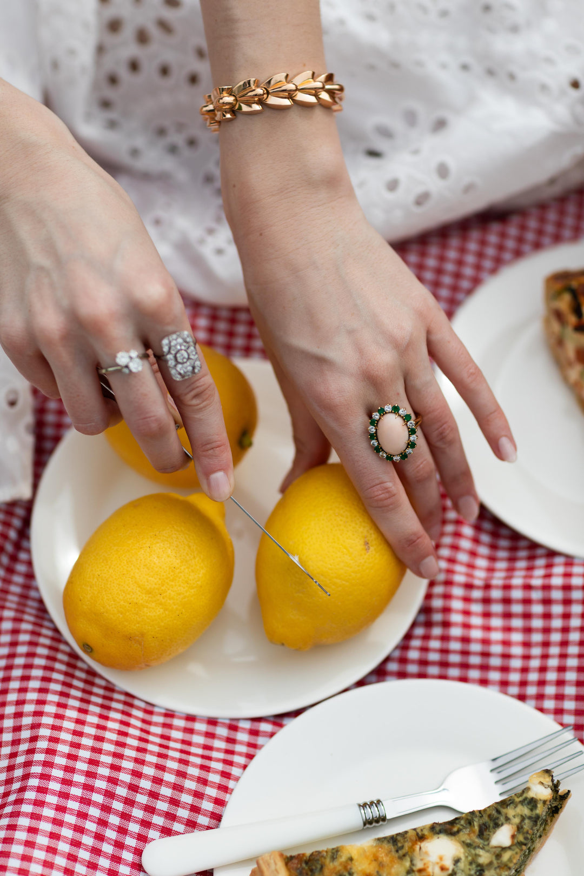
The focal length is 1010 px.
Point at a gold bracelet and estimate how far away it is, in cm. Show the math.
Pixel: (271, 97)
Endpoints: (201, 107), (342, 86)
Apparent size = sqrt((342 - 201)^2 + (107 - 86)^2) = 143 px
True size ≈ 6.1 cm
Distance = focal length * true size / apparent size = 1010 * 6.1 / 143 = 43.1 cm
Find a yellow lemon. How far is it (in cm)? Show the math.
Pixel: (327, 558)
Endpoints: (315, 644), (333, 463)
Apparent size = sqrt((333 - 315)^2 + (644 - 463)^2) = 182 px
True size ≈ 7.6 cm
Distance = focal length * true size / apparent size = 1010 * 7.6 / 182 = 42.2 cm
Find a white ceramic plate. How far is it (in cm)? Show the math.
Pixel: (238, 626)
Endpoints: (52, 455), (347, 686)
Apparent size = sqrt((347 - 52)^2 + (686 - 455)^2) = 375 px
True size ≈ 17.5 cm
Distance = focal length * true size / apparent size = 1010 * 17.5 / 375 = 47.1 cm
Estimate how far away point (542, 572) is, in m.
0.49
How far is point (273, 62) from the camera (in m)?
0.44
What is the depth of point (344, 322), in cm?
42.3
